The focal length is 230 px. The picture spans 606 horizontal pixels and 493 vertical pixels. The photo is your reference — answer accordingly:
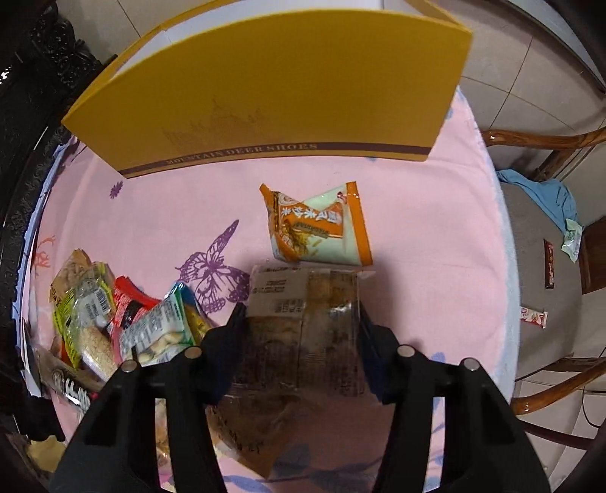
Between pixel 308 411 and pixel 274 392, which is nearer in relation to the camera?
pixel 274 392

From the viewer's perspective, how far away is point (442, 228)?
14.7 cm

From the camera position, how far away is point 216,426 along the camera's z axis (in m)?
0.11

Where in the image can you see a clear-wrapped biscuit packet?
[303, 322]

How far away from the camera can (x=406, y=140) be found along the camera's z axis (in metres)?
0.15

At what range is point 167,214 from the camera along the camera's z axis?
0.623 feet

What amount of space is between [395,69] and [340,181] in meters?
0.10

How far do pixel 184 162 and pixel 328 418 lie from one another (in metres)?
0.24

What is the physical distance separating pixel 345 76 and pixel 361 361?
0.479 feet

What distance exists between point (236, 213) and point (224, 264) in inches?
1.63

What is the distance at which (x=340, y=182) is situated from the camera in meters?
0.17

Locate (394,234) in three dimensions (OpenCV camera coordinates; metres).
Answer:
(0.065, -0.010, 0.152)

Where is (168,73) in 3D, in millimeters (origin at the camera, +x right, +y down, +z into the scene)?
(-81, -107, 95)

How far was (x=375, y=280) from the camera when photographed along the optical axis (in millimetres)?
145

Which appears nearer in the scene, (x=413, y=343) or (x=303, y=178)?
(x=413, y=343)

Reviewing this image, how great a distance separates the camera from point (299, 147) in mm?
170

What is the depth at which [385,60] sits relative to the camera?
0.09 m

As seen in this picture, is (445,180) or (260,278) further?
(445,180)
